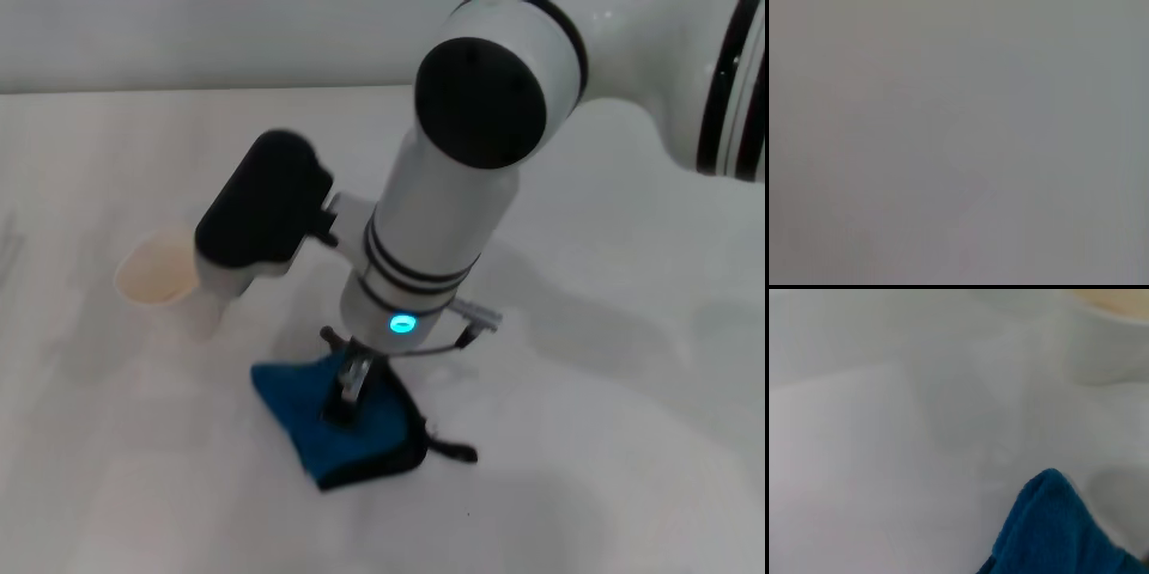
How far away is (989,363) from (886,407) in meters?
0.079

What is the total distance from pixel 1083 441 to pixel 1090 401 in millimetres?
30

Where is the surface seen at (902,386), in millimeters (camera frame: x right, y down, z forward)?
(-43, -33, 256)

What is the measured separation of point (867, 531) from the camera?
9.30 inches

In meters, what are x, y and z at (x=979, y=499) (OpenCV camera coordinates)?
(0.011, 0.045, 0.239)

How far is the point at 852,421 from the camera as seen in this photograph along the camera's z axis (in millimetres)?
253

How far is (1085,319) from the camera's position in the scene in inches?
10.33

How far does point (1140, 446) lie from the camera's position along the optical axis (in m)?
0.234

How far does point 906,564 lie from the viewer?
0.232 m

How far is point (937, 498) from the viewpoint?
237 mm

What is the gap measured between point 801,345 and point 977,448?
15.6 cm

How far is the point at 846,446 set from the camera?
0.249m

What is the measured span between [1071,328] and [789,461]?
218 mm

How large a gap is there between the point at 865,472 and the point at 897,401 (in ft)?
0.175

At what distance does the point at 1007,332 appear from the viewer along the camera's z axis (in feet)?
0.849

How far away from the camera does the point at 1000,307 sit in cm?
27.3

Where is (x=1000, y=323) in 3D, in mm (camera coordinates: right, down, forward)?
(27, -80, 264)

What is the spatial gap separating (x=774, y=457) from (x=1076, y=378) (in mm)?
217
